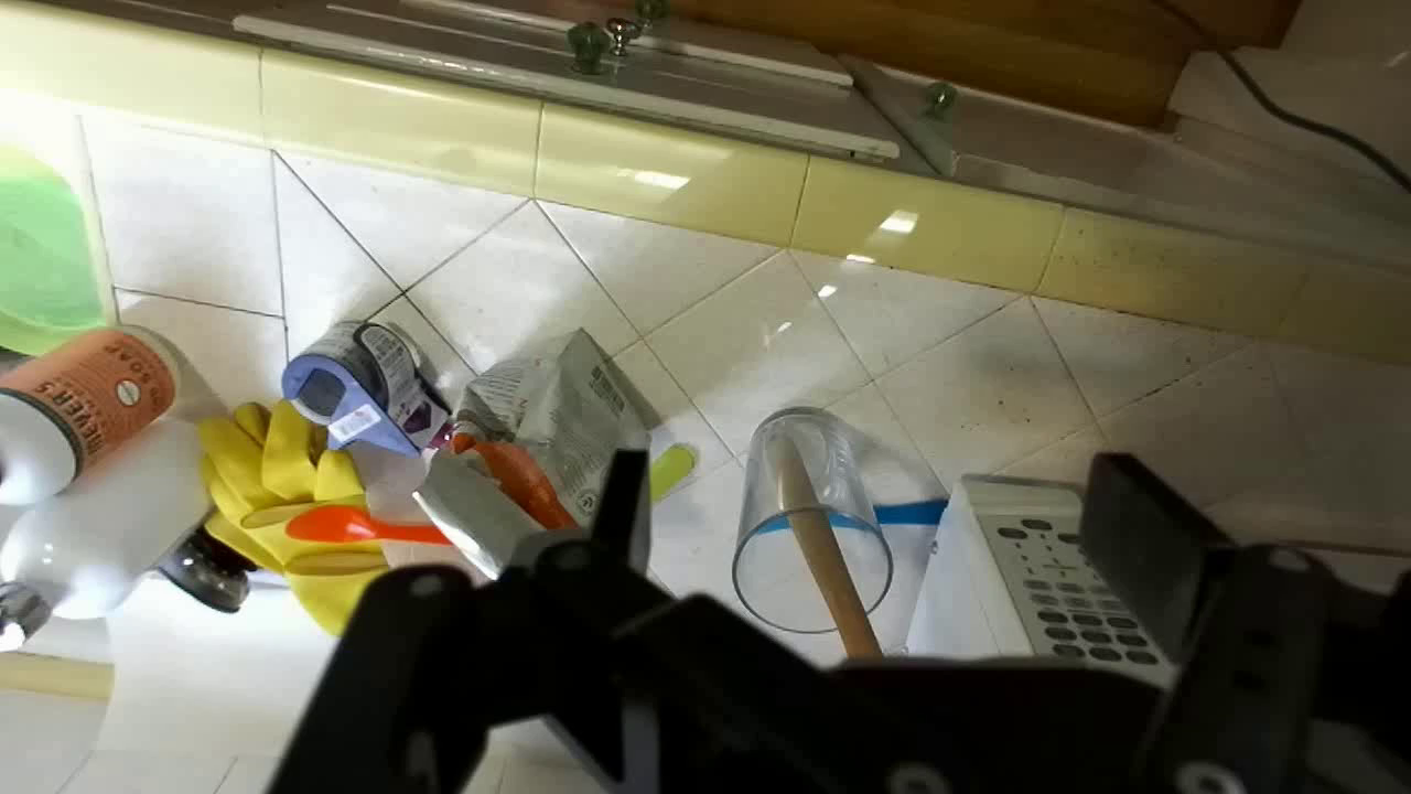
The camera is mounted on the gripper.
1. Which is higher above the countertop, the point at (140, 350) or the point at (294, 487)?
point at (294, 487)
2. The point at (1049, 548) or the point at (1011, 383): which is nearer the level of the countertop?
point at (1011, 383)
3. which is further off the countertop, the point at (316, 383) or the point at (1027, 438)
point at (316, 383)
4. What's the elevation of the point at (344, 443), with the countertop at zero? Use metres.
0.051
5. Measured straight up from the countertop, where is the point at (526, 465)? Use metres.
0.119
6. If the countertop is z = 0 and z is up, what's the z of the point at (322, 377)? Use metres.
0.049
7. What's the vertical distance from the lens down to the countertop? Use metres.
0.473
